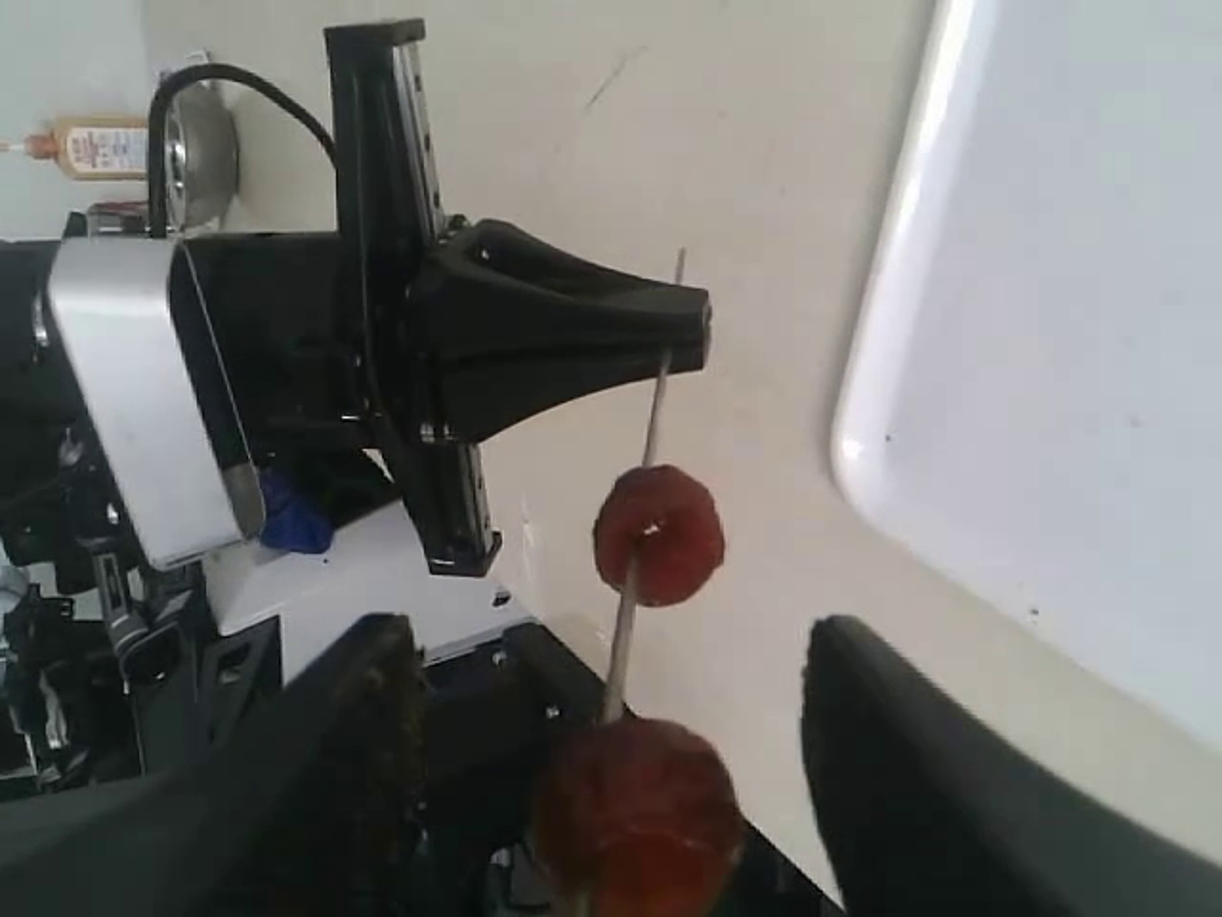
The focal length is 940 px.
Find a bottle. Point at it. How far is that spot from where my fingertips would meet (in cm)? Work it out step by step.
Where the fingertips would meet: at (603, 672), depth ≈ 12.0 cm
Bottle: at (90, 148), depth ≈ 137.4 cm
Forward = object depth − fingertip depth = 137.4 − 12.0 = 125.4 cm
Right of the fingertips ≈ -74.6 cm
Down from the fingertips ≈ -42.8 cm
Straight-line distance = √(forward² + right² + down²) = √(125.4² + (-74.6)² + (-42.8)²) = 152.1 cm
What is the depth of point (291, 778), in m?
0.079
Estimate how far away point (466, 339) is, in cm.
23.4
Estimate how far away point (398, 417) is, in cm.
24.7
